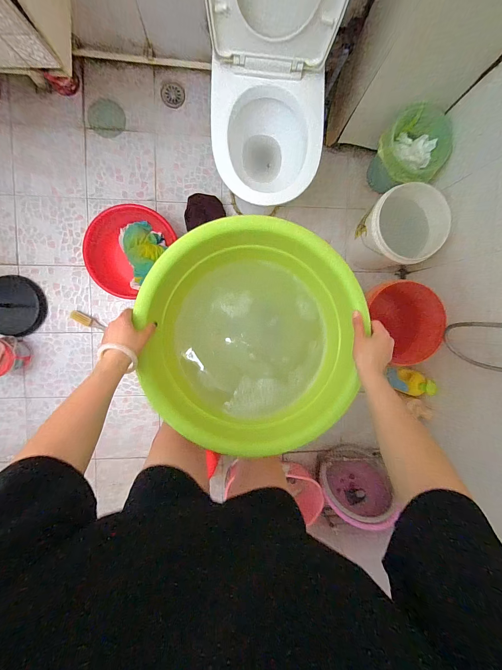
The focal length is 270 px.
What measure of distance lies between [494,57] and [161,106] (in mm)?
1189

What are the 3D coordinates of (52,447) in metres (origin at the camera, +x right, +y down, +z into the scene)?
(-0.266, 0.151, 0.358)

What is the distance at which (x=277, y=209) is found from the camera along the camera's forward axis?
124.0cm

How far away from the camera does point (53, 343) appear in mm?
1194

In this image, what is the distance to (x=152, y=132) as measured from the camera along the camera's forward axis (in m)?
1.180

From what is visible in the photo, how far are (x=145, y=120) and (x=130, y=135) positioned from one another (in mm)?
90

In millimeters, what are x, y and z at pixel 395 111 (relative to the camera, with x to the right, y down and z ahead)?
(556, -860, 1026)

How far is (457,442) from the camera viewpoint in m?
1.042

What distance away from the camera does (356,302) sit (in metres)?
0.565

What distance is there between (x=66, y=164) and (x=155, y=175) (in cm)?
36.1

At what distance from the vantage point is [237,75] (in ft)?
2.617

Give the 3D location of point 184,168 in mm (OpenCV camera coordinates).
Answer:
(-296, -746, 1198)

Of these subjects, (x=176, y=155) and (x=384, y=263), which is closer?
(x=176, y=155)

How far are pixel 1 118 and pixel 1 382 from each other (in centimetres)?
108.8

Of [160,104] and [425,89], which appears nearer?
[425,89]

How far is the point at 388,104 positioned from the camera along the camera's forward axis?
102.1cm

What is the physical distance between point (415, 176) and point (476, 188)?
0.267 m

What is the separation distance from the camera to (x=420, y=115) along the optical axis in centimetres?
100.9

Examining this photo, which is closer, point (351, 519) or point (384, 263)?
point (351, 519)

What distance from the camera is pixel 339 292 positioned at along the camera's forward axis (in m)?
0.589

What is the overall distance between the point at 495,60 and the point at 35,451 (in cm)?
148.1
